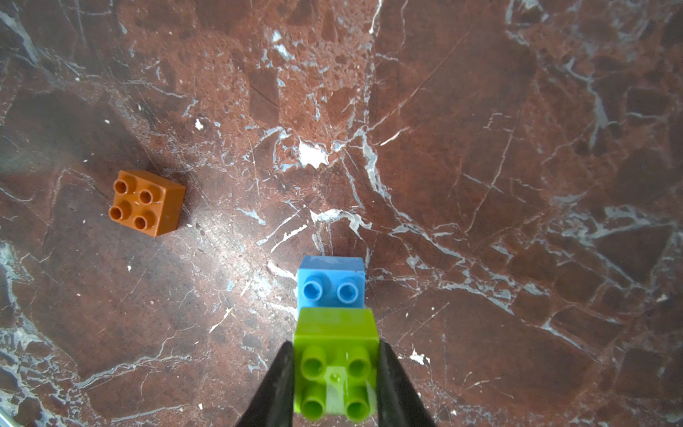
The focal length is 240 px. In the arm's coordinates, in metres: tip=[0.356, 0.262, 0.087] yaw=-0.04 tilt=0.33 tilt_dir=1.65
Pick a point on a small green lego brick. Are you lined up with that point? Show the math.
Small green lego brick: at (335, 334)
Going straight down, the gripper lands at: (335, 352)
Error right in the image: about 0.000 m
Error up in the image: about 0.010 m
Image right, in the arm's axes = (cos(yaw), sin(yaw)) = (cos(-0.04), sin(-0.04)) = (0.999, -0.040)
Image up, in the arm's axes = (-sin(yaw), cos(yaw)) = (0.040, 0.999)
Move = error right * image right + error up * image up = 0.000 * (0.999, -0.040) + 0.010 * (0.040, 0.999) = (0.000, 0.010) m
Goal = tip + move = (0.356, 0.262) + (0.000, 0.010) = (0.356, 0.272) m
Length of the move = sqrt(0.000^2 + 0.010^2) = 0.010 m
Lined up (within 0.02 m)? 0.010 < 0.02, so yes
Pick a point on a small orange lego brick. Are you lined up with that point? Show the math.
Small orange lego brick: at (148, 198)
Going straight down, the gripper lands at: (335, 352)
Error right in the image: about -0.120 m
Error up in the image: about 0.052 m
Image right, in the arm's axes = (cos(yaw), sin(yaw)) = (cos(-0.04), sin(-0.04)) = (0.999, -0.040)
Image up, in the arm's axes = (-sin(yaw), cos(yaw)) = (0.040, 0.999)
Move = error right * image right + error up * image up = -0.120 * (0.999, -0.040) + 0.052 * (0.040, 0.999) = (-0.118, 0.057) m
Goal = tip + move = (0.356, 0.262) + (-0.118, 0.057) = (0.238, 0.319) m
Length of the move = sqrt((-0.118)^2 + 0.057^2) = 0.131 m
Lined up (within 0.02 m)? 0.131 >= 0.02, so no
